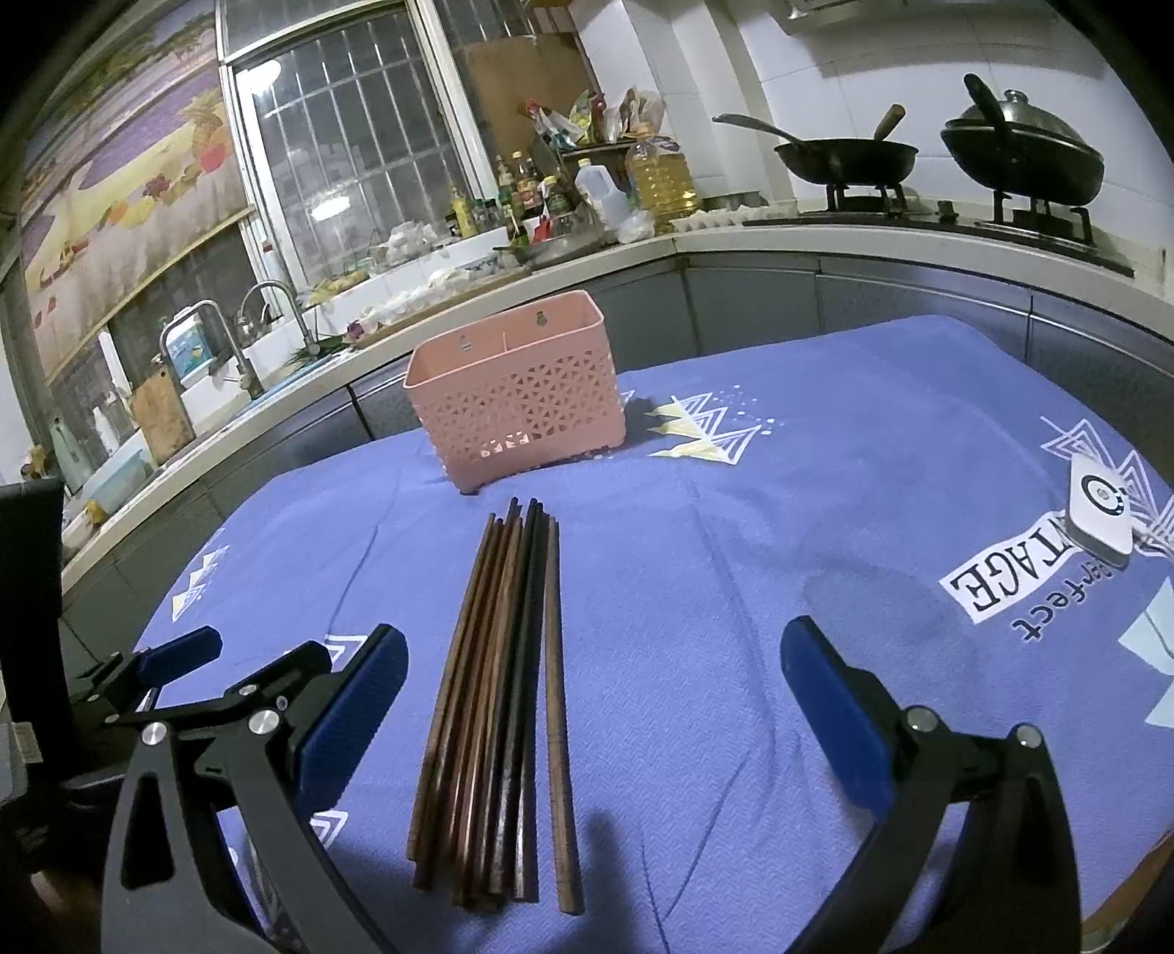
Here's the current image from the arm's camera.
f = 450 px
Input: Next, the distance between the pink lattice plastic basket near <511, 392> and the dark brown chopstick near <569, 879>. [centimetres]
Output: Best guess: 31.0 centimetres.
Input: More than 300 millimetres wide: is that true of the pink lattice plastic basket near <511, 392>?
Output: no
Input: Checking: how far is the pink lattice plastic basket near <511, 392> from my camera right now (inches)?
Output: The depth is 13.1 inches.
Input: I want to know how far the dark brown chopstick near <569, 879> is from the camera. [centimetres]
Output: Close to 12.5 centimetres.
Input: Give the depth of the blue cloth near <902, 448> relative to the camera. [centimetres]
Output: Depth: 26.5 centimetres.
